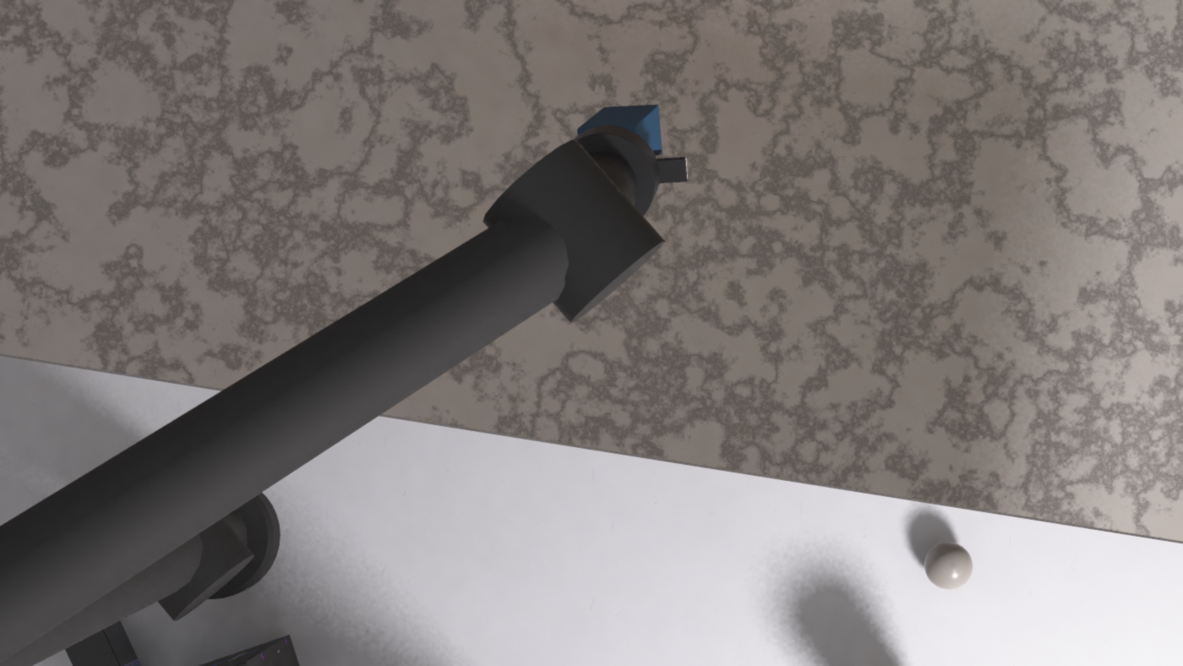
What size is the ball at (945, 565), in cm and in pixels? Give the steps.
Physical span: about 3.8 cm
Opposite edges: (924, 565), (972, 565)
Apparent span = 972 - 924 = 48 px
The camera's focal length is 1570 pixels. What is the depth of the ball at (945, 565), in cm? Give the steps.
Depth = focal length * physical span / apparent span = 1570 * 3.8 / 48 = 124.3 cm
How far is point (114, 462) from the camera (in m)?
0.821
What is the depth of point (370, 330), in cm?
88.0
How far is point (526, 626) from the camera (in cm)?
132.9
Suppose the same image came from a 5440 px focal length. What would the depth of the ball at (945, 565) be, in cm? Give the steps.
Depth = focal length * physical span / apparent span = 5440 * 3.8 / 48 = 430.7 cm
